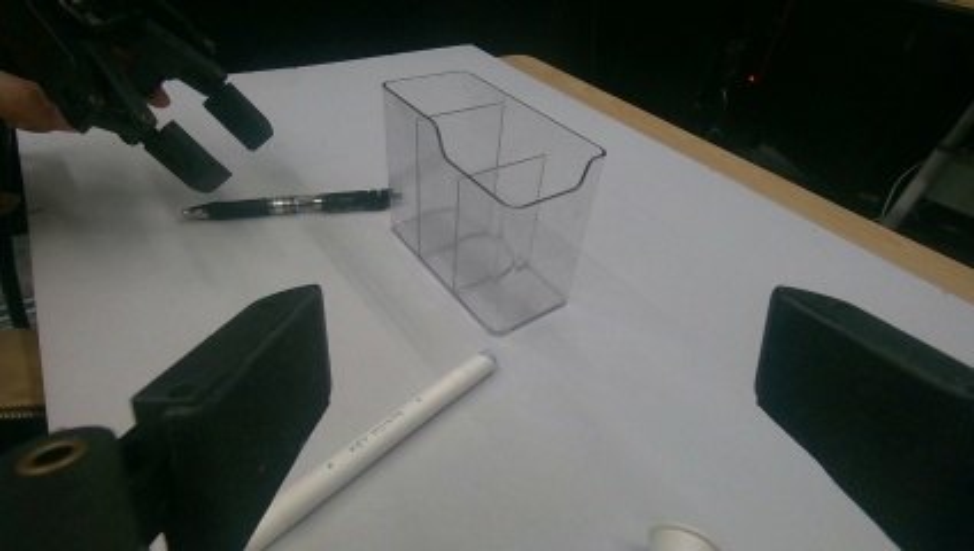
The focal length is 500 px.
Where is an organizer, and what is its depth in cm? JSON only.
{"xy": [495, 171], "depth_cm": 26.6}
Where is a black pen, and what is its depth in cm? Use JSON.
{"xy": [345, 200], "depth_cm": 36.2}
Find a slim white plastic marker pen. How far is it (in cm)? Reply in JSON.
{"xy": [366, 448], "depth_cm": 21.2}
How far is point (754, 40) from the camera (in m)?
1.841
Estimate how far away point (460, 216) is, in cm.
26.5
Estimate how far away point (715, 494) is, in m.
0.224
